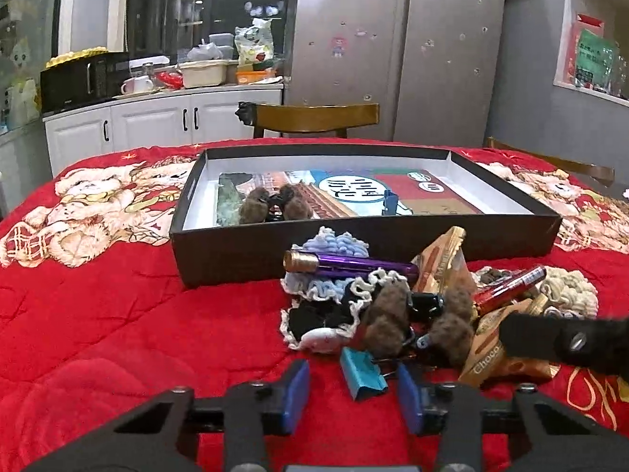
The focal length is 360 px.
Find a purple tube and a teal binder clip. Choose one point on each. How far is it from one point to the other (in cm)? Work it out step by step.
Purple tube: at (297, 261), depth ~ 18.8 cm
Teal binder clip: at (366, 381), depth ~ 15.7 cm
Gap in the image plane ~ 6.6 cm
Depth gap = 18.8 - 15.7 = 3.1 cm
Total distance = sqrt(gap in the image plane**2 + depth gap**2) = sqrt(6.6**2 + 3.1**2) = 7.3 cm
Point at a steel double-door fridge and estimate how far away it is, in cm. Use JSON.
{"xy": [416, 50], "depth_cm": 121.1}
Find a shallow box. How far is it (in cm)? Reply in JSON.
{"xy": [347, 179], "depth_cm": 38.7}
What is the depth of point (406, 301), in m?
0.161
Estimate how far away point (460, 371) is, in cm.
16.9
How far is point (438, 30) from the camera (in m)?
1.170
